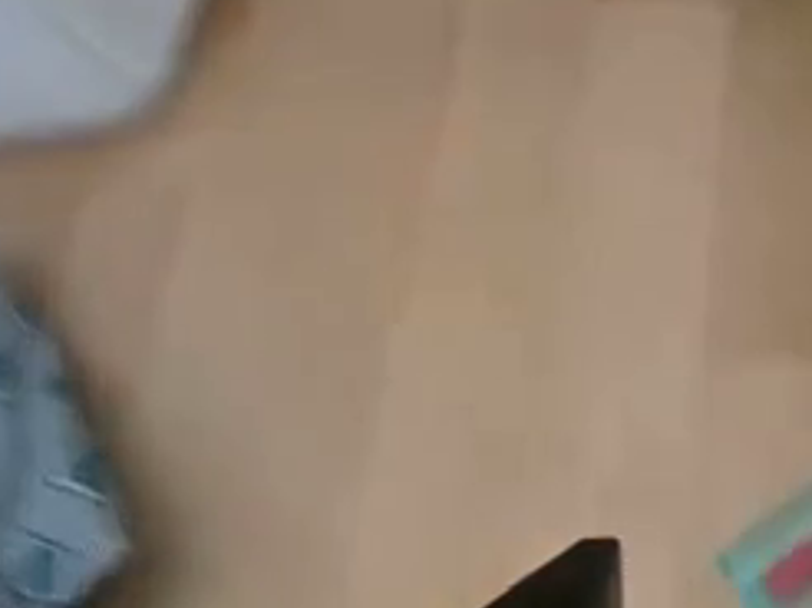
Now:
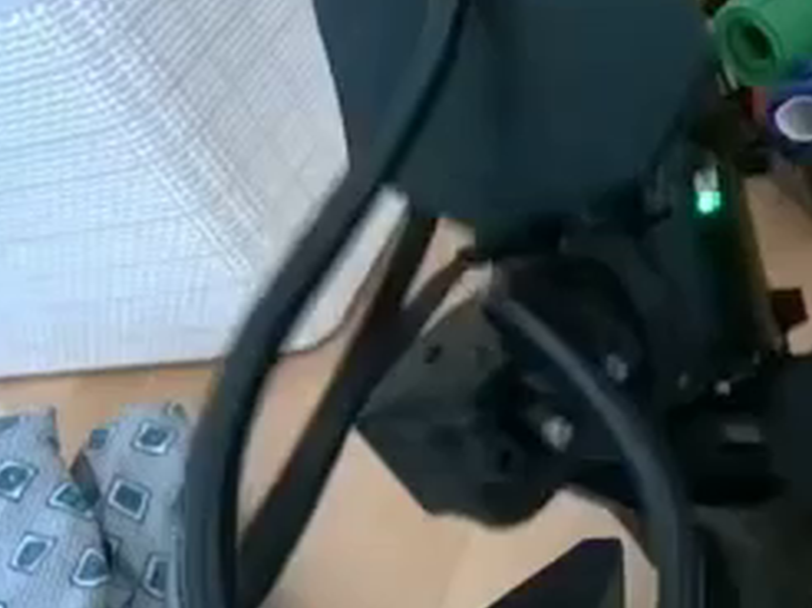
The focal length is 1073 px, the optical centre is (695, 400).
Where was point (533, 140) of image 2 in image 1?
moved
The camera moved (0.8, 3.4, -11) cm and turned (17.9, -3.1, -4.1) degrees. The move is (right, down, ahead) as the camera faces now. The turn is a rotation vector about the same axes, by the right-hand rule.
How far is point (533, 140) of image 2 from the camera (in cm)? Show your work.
Same point in image 1: it moved, so can't triangulate
Depth ≈ 19.6 cm
